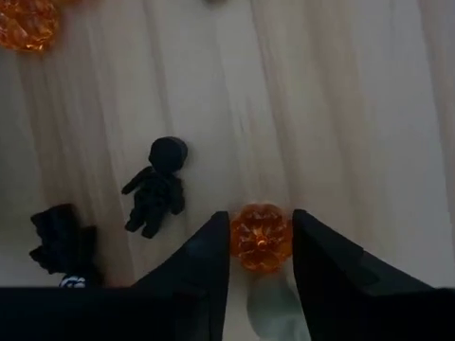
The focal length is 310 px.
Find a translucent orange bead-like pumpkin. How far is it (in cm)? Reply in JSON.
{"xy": [260, 225], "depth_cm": 10.7}
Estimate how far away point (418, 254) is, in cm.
11.3
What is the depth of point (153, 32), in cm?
11.1
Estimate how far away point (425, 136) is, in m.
0.111
